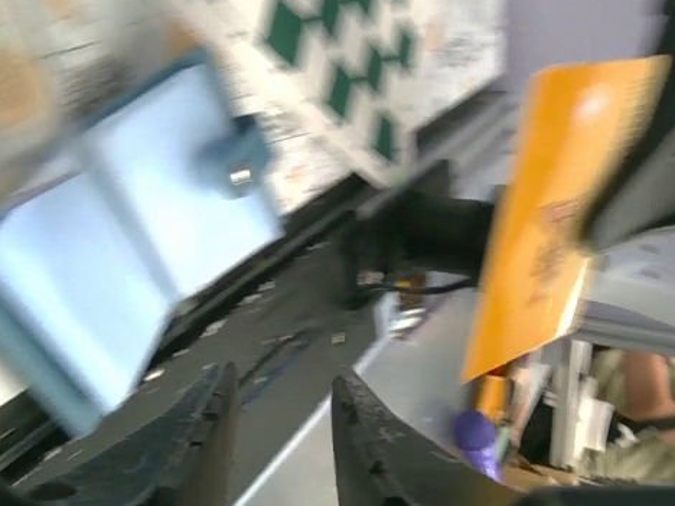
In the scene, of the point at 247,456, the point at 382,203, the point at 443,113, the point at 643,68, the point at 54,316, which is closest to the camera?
the point at 643,68

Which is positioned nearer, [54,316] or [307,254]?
[54,316]

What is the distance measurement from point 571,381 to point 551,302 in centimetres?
129.4

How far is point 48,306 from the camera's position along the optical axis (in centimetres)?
22.8

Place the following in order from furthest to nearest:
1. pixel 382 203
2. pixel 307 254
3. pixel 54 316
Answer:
pixel 382 203, pixel 307 254, pixel 54 316

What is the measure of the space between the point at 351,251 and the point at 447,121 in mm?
212

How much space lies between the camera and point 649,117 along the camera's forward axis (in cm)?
18.3

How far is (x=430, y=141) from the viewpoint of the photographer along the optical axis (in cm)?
57.8

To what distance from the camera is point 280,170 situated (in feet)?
1.263

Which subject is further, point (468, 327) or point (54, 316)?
point (468, 327)

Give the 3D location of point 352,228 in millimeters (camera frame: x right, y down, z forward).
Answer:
(10, -18, 469)

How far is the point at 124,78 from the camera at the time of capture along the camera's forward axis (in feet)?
0.904

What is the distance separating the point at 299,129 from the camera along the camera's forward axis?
1.307ft

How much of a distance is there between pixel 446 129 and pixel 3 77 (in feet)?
1.462

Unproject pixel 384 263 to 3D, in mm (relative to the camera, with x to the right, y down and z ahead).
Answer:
(37, 9, 507)

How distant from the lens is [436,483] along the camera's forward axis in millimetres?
76

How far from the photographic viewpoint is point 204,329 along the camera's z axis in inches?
13.44

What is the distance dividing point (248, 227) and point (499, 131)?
0.506 meters

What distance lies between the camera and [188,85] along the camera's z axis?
0.273 meters

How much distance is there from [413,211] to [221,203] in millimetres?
249

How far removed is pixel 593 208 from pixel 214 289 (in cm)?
22.2

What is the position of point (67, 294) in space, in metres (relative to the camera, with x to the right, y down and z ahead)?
(-0.108, 0.017, 0.239)
